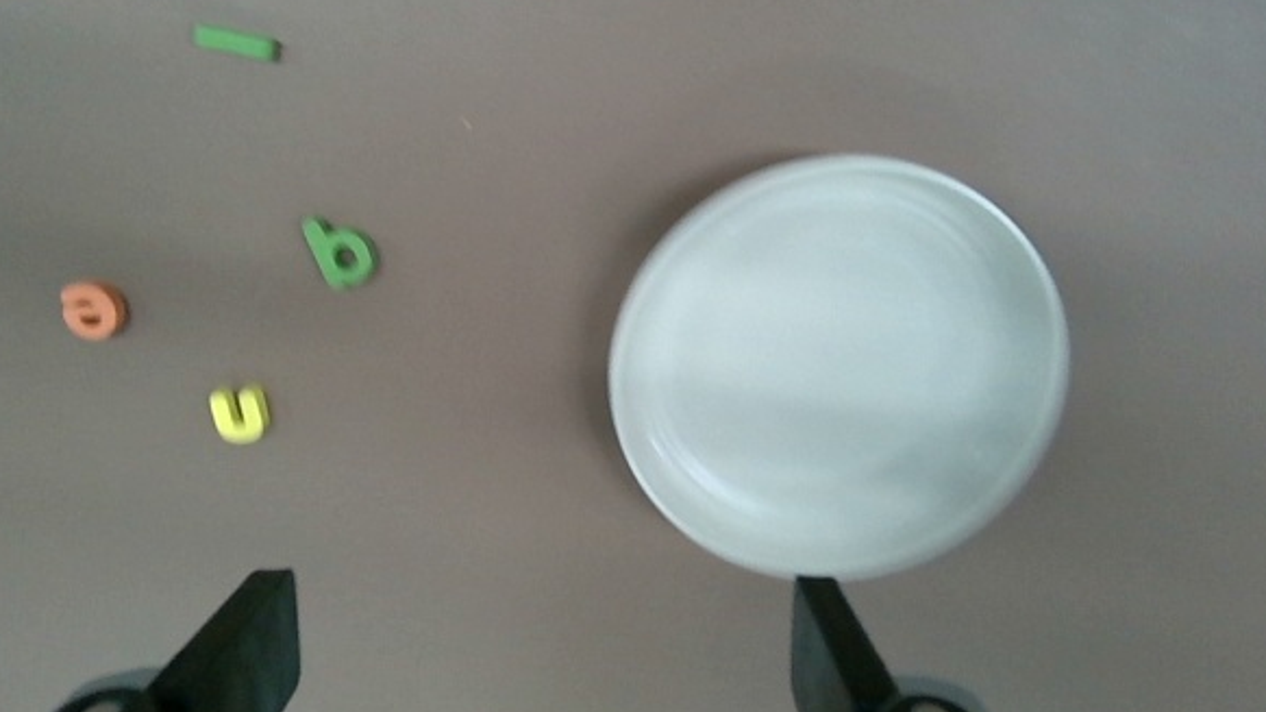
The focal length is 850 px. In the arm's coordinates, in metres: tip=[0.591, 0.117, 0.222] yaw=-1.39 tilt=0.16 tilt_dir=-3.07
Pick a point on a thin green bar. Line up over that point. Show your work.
Thin green bar: pixel (207, 35)
Going straight down, the gripper lands at: (587, 284)
Offset right in the image ≈ -0.155 m
Offset up in the image ≈ 0.110 m
Image right, in the arm's axes = (cos(yaw), sin(yaw)) = (cos(-1.39), sin(-1.39)) = (0.180, -0.984)
Image up, in the arm's axes = (-sin(yaw), cos(yaw)) = (0.984, 0.180)
Move = offset right × image right + offset up × image up = -0.155 × (0.180, -0.984) + 0.110 × (0.984, 0.180) = (0.080, 0.172) m
Goal = tip + move = (0.591, 0.117) + (0.080, 0.172) = (0.671, 0.289) m
Distance to move = √(0.080² + 0.172²) = 0.190 m
Lined up before the move (within 0.02 m)? 0.190 ≥ 0.02, so no
